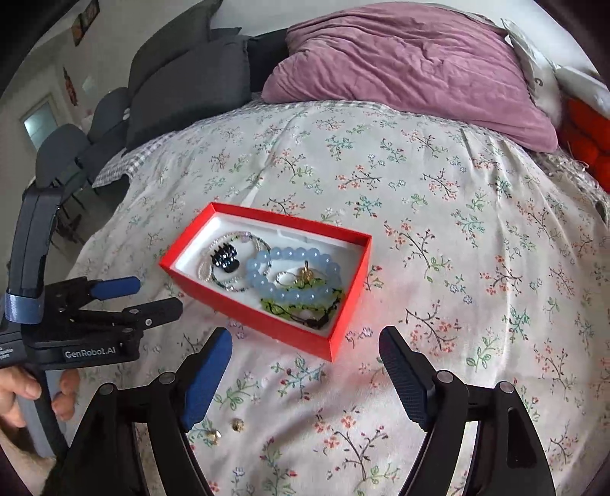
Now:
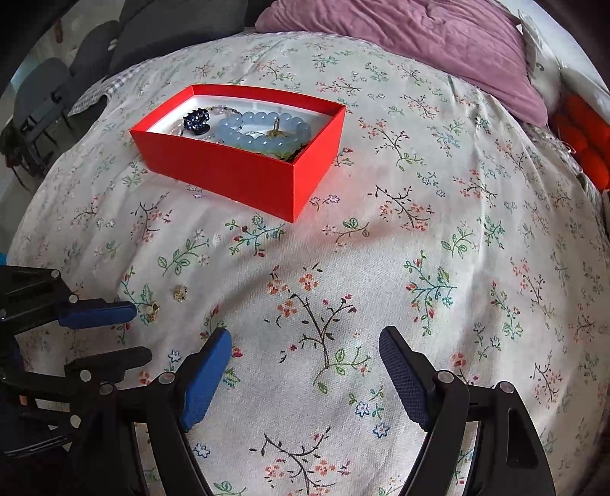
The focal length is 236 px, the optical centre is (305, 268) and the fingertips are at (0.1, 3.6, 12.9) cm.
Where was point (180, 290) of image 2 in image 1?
[237, 422]
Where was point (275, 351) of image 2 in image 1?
[323, 472]
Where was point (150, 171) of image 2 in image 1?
[186, 295]
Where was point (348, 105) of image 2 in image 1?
[371, 206]
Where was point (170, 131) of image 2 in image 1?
[199, 265]
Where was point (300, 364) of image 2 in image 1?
[343, 480]
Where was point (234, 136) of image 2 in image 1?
[266, 286]
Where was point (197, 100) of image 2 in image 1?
[220, 220]
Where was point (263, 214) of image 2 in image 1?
[304, 354]
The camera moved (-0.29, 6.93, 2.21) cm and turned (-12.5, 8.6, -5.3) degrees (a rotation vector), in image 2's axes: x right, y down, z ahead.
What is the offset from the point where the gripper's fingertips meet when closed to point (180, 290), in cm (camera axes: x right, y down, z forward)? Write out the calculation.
In image 1: (237, 422)
Lens distortion: too large to triangulate
Estimated depth ≈ 14.7 cm
Right of the camera ≈ -8.7 cm
Down from the camera ≈ 1.5 cm
Offset = (right, down, depth) - fingertips = (-8.7, 1.5, 14.7) - (0.1, 3.6, 12.9) = (-8.8, -2.1, 1.8) cm
Would the fingertips close on that exact spot? no
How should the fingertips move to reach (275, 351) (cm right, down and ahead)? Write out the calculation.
In image 1: (323, 472)
Lens distortion: too large to triangulate
Estimated depth ≈ 13.0 cm
Right of the camera ≈ -1.8 cm
Down from the camera ≈ 4.8 cm
Offset = (right, down, depth) - fingertips = (-1.8, 4.8, 13.0) - (0.1, 3.6, 12.9) = (-1.9, 1.2, 0.1) cm
Would the fingertips close on that exact spot? maybe
